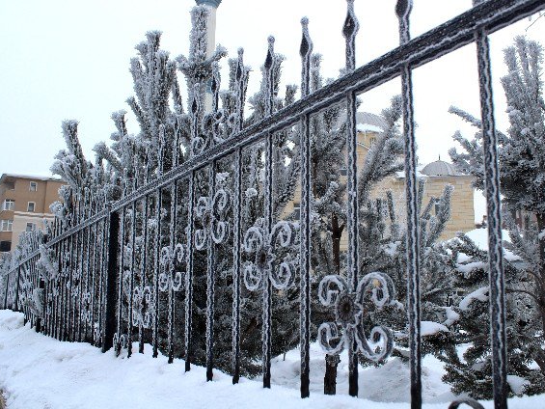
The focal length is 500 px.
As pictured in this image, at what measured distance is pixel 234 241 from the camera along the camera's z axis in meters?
2.46

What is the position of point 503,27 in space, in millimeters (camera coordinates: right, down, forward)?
(629, -483, 1353)

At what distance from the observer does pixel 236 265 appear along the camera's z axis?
2.36 m

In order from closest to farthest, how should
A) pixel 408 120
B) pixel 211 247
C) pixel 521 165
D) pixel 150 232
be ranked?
pixel 408 120 < pixel 211 247 < pixel 521 165 < pixel 150 232

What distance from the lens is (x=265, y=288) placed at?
2161 mm

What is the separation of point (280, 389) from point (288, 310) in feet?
6.74

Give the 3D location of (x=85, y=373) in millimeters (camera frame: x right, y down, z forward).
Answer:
(-1256, 1138, 3441)

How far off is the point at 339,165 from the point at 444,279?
1.36 meters

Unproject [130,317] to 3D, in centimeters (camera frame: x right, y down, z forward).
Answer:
(-96, 77, 347)

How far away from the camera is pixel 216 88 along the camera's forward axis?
273cm

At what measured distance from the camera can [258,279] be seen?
2203 millimetres

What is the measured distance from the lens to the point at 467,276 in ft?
10.5

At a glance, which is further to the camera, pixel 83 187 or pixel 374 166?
pixel 83 187

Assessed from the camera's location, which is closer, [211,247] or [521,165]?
[211,247]

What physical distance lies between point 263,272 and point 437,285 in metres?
2.66

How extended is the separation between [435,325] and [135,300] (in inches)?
81.7

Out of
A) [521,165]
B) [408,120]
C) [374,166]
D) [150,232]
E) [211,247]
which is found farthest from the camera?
[150,232]

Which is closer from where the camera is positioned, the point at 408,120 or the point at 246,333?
the point at 408,120

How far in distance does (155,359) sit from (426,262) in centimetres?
246

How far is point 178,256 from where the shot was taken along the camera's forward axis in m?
3.01

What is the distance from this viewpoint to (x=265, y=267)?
2153mm

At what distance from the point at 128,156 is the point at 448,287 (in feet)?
9.58

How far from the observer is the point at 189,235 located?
9.42 feet
